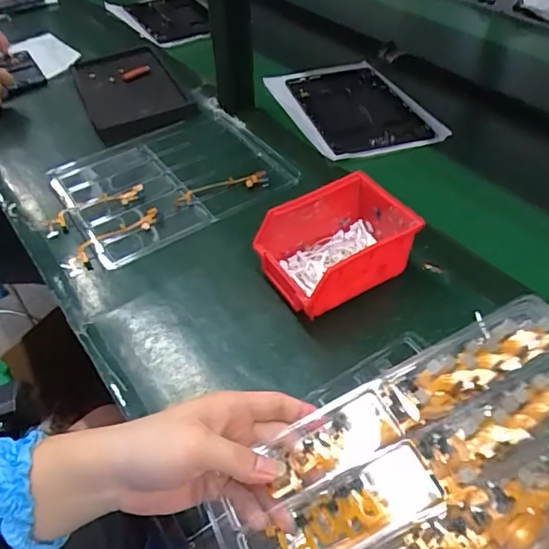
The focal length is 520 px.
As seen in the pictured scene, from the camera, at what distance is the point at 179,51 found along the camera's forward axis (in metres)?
1.08

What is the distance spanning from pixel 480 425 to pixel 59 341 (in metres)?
1.04

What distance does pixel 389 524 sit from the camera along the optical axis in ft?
1.01

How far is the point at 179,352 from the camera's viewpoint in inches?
19.84

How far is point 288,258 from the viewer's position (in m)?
0.57

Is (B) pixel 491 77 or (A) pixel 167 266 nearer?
(A) pixel 167 266

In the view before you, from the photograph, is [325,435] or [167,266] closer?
[325,435]

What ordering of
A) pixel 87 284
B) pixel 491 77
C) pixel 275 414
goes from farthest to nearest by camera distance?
pixel 491 77
pixel 87 284
pixel 275 414

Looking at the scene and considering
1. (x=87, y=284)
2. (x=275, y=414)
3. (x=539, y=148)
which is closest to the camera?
(x=275, y=414)

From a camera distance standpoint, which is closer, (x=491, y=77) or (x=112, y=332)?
(x=112, y=332)

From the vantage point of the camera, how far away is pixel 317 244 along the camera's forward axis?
1.912 ft

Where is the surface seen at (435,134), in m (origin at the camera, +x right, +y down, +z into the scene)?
(0.235, -0.204, 0.753)

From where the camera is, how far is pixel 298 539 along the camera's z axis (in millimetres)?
312

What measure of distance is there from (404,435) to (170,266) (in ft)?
1.15

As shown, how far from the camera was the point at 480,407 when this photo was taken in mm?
340

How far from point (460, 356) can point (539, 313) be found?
0.218ft

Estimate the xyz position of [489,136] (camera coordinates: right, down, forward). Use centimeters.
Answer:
(34.7, -22.3, 83.5)

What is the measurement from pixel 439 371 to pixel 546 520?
0.343 feet

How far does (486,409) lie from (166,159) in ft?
1.86

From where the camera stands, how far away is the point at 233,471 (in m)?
0.32

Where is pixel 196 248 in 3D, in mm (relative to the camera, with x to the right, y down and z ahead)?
(-92, -30, 609)

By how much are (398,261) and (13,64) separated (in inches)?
36.50

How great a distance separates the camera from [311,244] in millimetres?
580
